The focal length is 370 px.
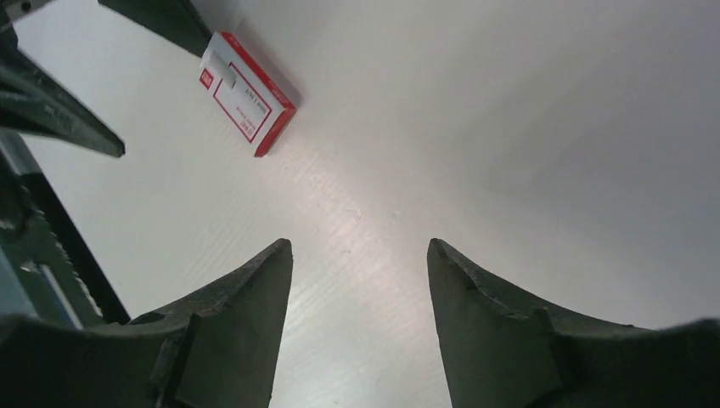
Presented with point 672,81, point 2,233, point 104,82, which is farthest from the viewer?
point 2,233

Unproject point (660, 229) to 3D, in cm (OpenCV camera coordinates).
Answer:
(12.0, 1.0, 14.6)

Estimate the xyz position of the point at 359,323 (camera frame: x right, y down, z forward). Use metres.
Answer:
(-0.002, 0.072, 0.222)

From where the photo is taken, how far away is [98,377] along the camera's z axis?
0.044 meters

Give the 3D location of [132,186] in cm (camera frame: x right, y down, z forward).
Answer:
(-19.3, -1.5, 30.3)

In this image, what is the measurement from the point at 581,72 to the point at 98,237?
0.401 metres

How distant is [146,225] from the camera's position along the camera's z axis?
0.305 m

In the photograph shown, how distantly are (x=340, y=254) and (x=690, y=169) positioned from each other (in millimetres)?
167

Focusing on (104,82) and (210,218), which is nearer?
(210,218)

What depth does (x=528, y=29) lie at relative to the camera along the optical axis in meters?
0.154

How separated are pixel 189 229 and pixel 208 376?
0.237 m

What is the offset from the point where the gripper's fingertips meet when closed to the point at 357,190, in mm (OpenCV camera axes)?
(-2, -25, 57)

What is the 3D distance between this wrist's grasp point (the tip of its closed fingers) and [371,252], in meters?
0.061

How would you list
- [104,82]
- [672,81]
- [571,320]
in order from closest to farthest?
[571,320] < [672,81] < [104,82]

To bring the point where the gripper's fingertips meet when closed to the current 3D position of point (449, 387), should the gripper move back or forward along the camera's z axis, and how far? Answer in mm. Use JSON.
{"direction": "back", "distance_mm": 36}

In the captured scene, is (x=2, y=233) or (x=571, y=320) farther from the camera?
(x=2, y=233)

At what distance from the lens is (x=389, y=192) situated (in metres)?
0.197

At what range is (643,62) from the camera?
139 mm

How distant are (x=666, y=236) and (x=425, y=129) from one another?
0.110 m

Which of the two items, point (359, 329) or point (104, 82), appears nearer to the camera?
point (359, 329)

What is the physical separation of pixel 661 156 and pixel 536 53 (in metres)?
0.064

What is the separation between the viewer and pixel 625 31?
0.140 m

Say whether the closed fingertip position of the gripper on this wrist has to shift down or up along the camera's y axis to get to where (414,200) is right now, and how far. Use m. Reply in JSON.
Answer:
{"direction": "up", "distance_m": 0.019}

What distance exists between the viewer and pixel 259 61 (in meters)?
0.221

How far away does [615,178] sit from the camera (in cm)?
15.0

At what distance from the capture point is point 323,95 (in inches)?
8.07

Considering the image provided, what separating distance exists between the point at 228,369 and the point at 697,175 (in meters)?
0.174
